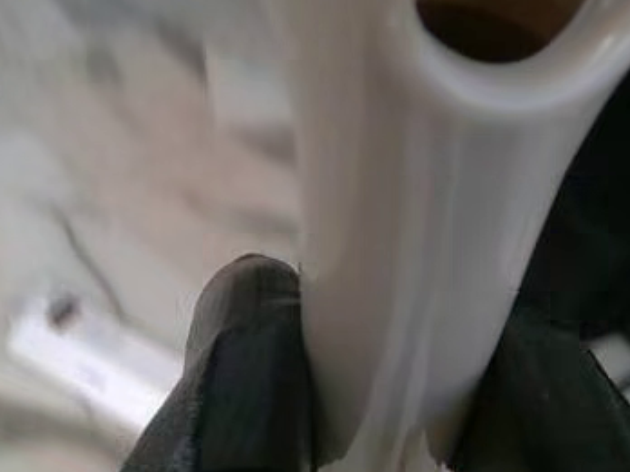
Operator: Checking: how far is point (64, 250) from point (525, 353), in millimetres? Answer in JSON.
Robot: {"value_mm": 1039}
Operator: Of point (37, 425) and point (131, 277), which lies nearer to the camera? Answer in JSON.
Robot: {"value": "point (37, 425)"}
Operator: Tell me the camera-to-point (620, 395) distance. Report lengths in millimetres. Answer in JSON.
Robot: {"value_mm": 72}
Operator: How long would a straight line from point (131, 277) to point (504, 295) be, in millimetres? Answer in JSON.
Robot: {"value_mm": 1006}
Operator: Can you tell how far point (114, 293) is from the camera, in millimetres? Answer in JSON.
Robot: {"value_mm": 1012}
